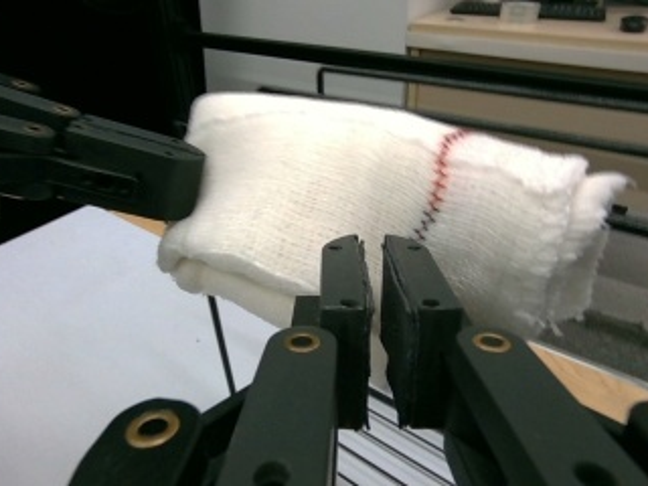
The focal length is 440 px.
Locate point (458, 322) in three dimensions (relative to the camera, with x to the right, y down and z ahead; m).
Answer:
(0.023, 0.014, 0.074)

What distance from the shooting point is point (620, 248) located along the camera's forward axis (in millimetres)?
1580

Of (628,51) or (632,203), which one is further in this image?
(632,203)

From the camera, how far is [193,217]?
0.153 metres

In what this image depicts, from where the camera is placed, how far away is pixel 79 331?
452mm

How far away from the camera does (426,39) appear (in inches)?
49.21

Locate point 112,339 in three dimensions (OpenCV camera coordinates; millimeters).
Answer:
(-210, 96, 440)

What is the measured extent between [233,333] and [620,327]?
127.4 cm

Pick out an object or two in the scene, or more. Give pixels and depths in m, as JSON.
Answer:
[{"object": "cloth", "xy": [331, 191], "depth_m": 0.140}]

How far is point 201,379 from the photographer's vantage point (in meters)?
0.396

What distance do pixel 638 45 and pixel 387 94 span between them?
67.4 centimetres

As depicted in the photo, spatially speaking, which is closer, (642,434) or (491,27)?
(642,434)

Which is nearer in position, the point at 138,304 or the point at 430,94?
the point at 138,304

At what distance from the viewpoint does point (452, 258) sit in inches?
4.92

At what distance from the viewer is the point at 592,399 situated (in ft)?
1.253

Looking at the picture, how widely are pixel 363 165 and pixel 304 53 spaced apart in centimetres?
113.9

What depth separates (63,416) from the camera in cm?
37.0

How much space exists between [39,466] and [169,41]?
1375 mm
